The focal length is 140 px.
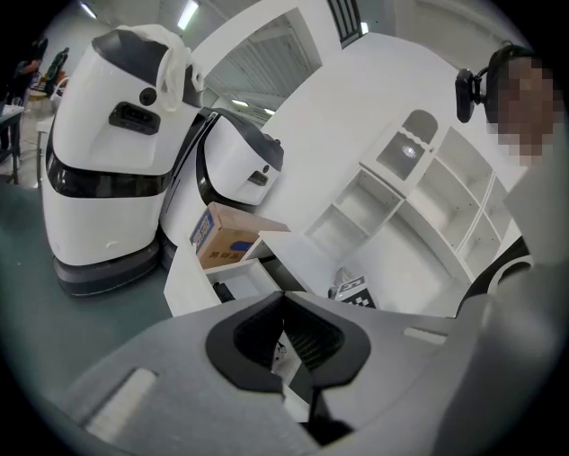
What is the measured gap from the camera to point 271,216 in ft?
3.89

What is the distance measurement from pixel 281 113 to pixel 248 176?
1.08 metres

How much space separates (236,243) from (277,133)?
47.87 inches

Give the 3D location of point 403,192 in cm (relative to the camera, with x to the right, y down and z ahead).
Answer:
(58.3, -17.1, 53.1)

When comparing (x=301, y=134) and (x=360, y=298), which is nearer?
(x=360, y=298)

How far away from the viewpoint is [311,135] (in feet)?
3.42

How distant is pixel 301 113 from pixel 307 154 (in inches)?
19.99

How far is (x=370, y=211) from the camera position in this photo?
830 mm

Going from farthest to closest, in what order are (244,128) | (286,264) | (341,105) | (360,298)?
(341,105) → (244,128) → (286,264) → (360,298)

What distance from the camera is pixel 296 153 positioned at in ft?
3.62

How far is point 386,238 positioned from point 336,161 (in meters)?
0.67

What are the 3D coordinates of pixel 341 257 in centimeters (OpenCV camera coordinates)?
(38.6, 20.3, 87.6)

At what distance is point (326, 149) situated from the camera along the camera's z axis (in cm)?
97.8

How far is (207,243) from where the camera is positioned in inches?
19.48

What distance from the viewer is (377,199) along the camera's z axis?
806 millimetres

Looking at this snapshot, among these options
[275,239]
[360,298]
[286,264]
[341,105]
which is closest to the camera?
[360,298]

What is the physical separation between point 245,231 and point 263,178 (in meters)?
0.42

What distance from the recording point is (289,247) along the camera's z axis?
0.52m

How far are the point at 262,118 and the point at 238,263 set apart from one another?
573.3 cm

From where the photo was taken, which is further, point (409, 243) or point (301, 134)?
point (301, 134)

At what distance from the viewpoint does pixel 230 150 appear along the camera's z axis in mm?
592

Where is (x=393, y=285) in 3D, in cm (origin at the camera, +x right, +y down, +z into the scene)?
(72.4, 38.5, 72.4)
